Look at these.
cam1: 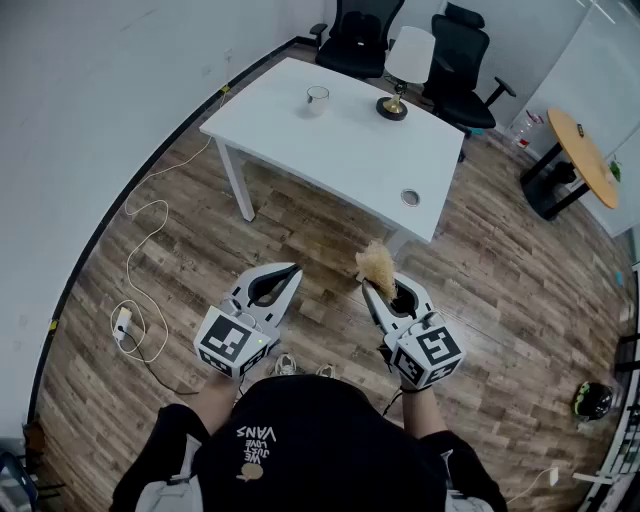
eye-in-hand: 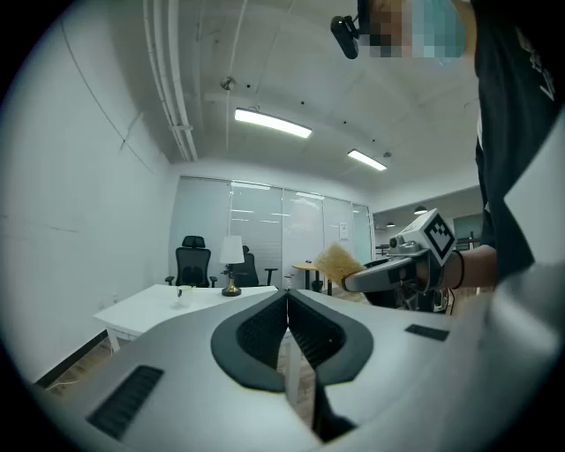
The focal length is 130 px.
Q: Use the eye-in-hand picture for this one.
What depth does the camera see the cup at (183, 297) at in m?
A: around 0.51 m
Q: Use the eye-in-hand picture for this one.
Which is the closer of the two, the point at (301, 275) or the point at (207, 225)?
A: the point at (207, 225)
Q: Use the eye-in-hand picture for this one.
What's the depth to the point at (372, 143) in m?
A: around 2.96 m
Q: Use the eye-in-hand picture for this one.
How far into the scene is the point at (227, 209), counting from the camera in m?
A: around 2.51 m
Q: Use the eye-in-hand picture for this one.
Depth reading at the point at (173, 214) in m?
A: around 2.11 m
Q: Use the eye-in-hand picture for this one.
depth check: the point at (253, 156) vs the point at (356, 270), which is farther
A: the point at (253, 156)
